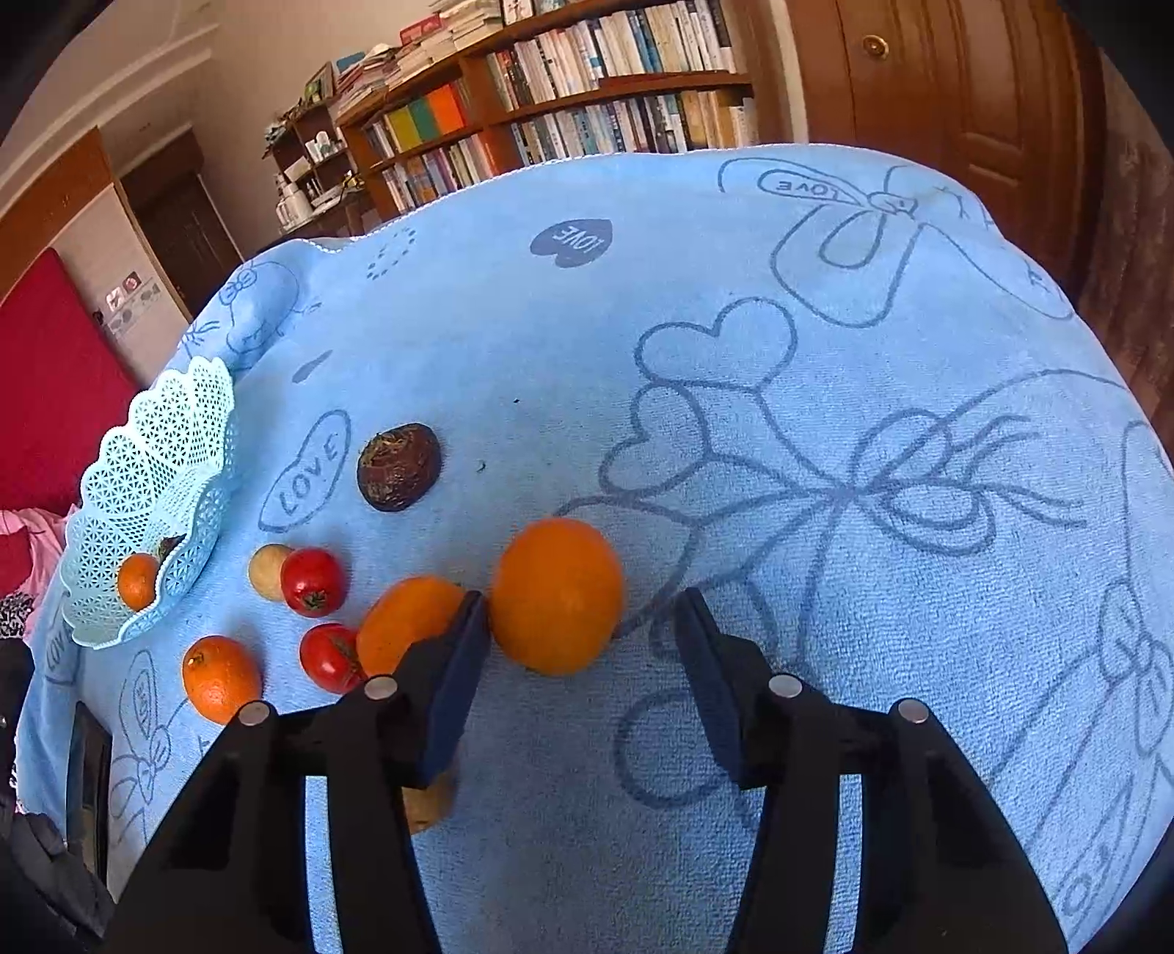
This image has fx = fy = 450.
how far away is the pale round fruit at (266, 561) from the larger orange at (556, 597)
~5.4 in
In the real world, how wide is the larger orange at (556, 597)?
~1.4 in
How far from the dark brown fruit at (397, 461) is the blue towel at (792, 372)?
~6.6 in
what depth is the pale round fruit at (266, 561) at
~6.2 in
